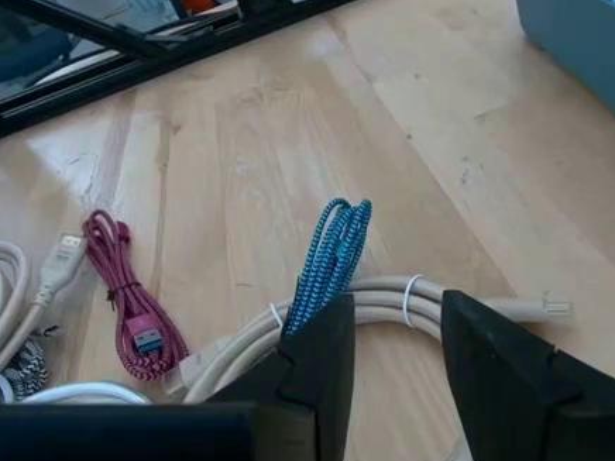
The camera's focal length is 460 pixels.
Of the pair pixel (536, 217) and pixel (195, 100), the one farther out is pixel (195, 100).
Of the pair pixel (72, 289) and pixel (305, 72), the one farther out is pixel (305, 72).
Of the pair pixel (344, 26) and pixel (552, 9), the one farther out is pixel (344, 26).
The direct distance between pixel (318, 38) and pixel (344, 26) works out to 1.3 inches.
Straight-line distance, pixel (536, 217) to pixel (72, 289): 11.8 inches.
Measured from the camera, pixel (318, 38) is 19.7 inches away.
